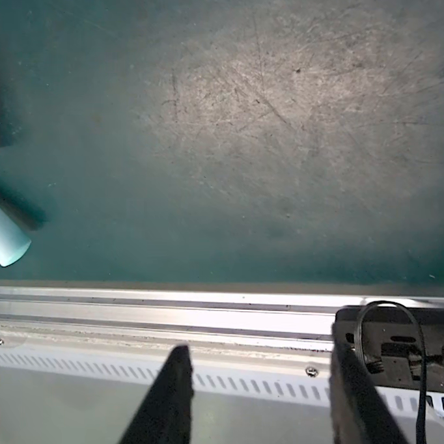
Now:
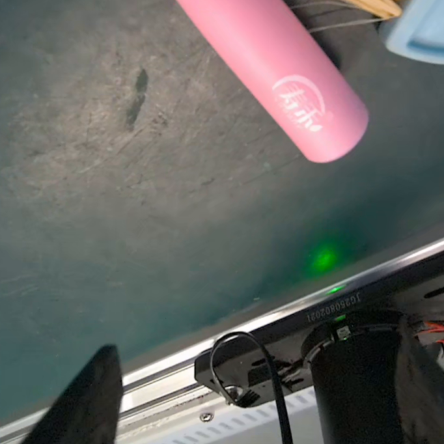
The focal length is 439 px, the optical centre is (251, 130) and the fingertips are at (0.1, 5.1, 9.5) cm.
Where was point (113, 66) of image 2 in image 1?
out of view
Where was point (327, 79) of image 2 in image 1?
out of view
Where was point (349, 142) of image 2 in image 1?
out of view
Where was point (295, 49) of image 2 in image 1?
out of view
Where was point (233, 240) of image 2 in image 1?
out of view
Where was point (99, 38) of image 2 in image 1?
out of view
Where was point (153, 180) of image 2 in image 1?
[426, 126]
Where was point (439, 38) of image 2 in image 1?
out of view
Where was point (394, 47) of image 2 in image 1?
out of view
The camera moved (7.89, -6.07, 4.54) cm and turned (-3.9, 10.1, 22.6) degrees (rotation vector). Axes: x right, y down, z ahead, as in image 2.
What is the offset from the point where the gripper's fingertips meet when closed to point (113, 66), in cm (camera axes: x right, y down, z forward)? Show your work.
Match in image 1: out of view, so can't triangulate
Depth ≈ 14.8 cm
Right of the camera ≈ -4.7 cm
Down from the camera ≈ -2.0 cm
From the fingertips = (right, down, depth) − fingertips = (-4.7, -2.0, 14.8) − (0.1, 5.1, 9.5) = (-4.8, -7.1, 5.3) cm
If I closed now, would that point be between the fingertips? no
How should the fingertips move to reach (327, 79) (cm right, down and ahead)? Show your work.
Match in image 1: out of view, so can't triangulate
Depth ≈ 13.1 cm
Right of the camera = (x − centre x) × depth / focal length = (327 − 251) × 13.1 / 439 = 2.3 cm
Down from the camera = (y − centre y) × depth / focal length = (79 − 130) × 13.1 / 439 = -1.5 cm
From the fingertips = (right, down, depth) − fingertips = (2.3, -1.5, 13.1) − (0.1, 5.1, 9.5) = (2.2, -6.6, 3.6) cm
If I closed now, would that point be between the fingertips? no
